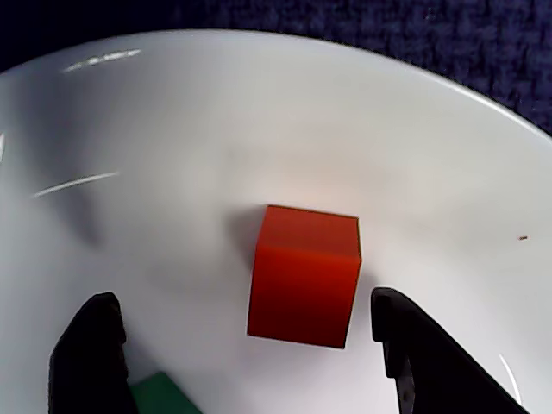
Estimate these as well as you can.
How much jaw opening does the red cube require? Use meters.
Answer:
0.020 m.
